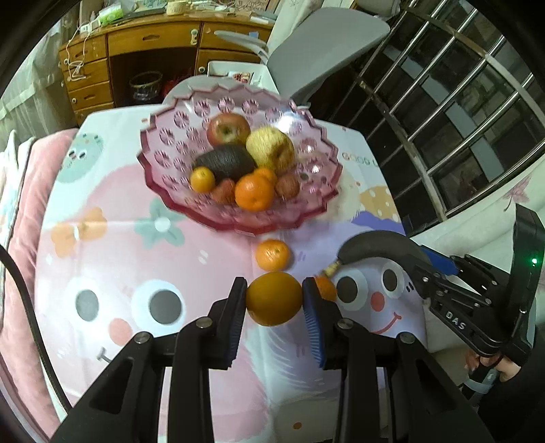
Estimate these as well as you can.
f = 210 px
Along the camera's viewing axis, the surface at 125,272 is 21 centimetres out.
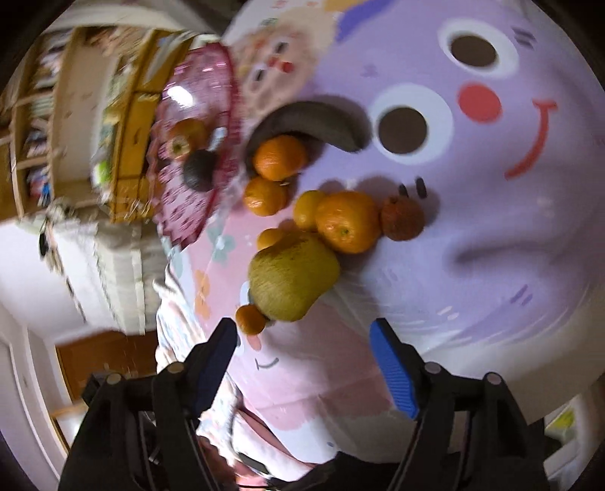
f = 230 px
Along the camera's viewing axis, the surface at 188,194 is 32 centimetres out.
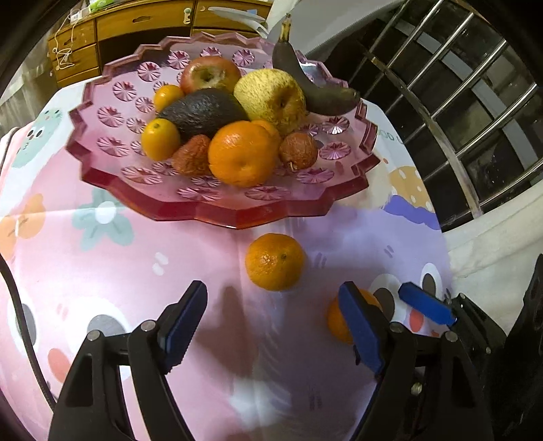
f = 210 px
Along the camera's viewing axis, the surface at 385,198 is 24 centimetres out.
